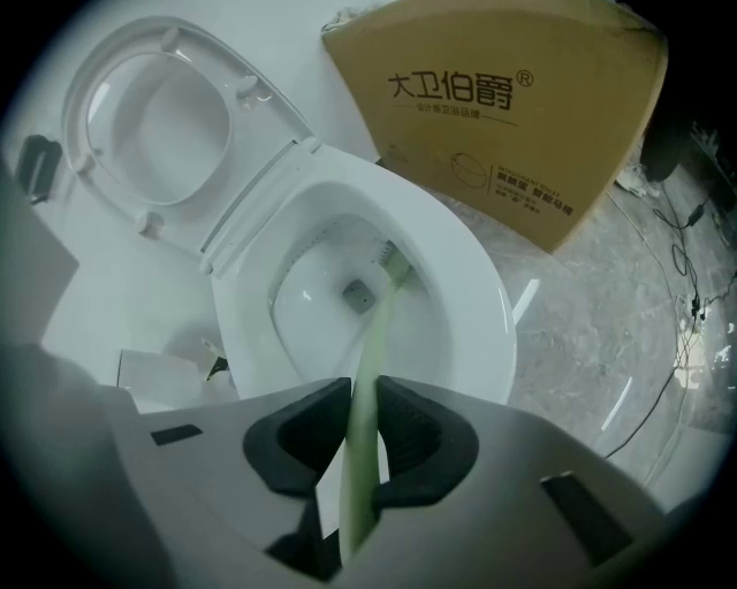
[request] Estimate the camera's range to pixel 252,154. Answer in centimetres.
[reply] 22.9
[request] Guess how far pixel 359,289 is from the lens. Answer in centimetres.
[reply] 46.6
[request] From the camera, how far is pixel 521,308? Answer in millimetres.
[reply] 415
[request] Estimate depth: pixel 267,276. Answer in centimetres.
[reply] 31.8
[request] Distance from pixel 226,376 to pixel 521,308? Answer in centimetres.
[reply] 113.1
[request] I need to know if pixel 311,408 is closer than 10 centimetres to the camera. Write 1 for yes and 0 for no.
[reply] 1
